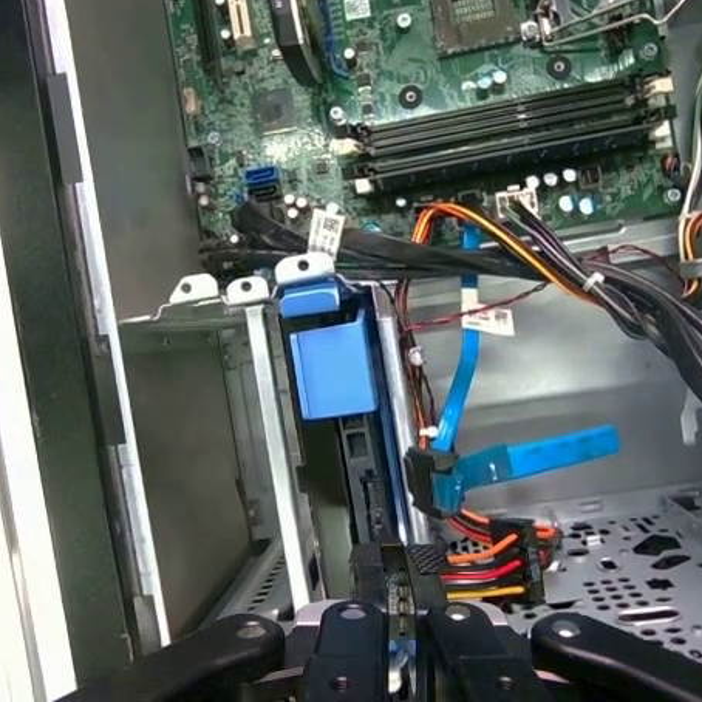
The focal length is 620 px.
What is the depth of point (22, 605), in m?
0.36
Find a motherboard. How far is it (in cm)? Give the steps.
Position in the image: (374, 90)
Endpoints: (180, 104), (670, 79)
Span in the image = sqrt((670 - 180)^2 + (104 - 79)^2) = 491 px
Real span: about 24.3 cm
Depth = focal length * real span / span in the image = 620 * 24.3 / 491 = 30.7 cm
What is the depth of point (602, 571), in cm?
25.8
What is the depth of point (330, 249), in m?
0.25
